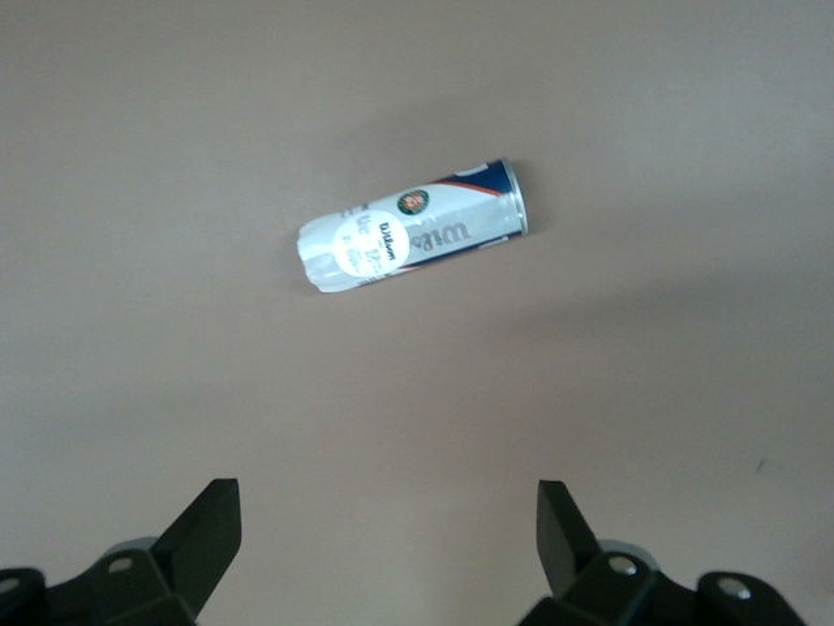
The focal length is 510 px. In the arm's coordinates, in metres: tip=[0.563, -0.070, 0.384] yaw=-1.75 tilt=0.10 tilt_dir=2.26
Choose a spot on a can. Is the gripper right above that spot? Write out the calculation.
Can: at (459, 214)
Where the gripper would land: (435, 317)
Offset right in the image ≈ 0.026 m
Offset up in the image ≈ 0.105 m
Image right, in the arm's axes = (cos(yaw), sin(yaw)) = (cos(-1.75), sin(-1.75)) = (-0.178, -0.984)
Image up, in the arm's axes = (-sin(yaw), cos(yaw)) = (0.984, -0.178)
Move = offset right * image right + offset up * image up = 0.026 * (-0.178, -0.984) + 0.105 * (0.984, -0.178) = (0.099, -0.044) m
Goal = tip + move = (0.563, -0.070) + (0.099, -0.044) = (0.662, -0.114) m
Length of the move = sqrt(0.099^2 + (-0.044)^2) = 0.108 m
Lined up (within 0.02 m)? 0.108 >= 0.02, so no
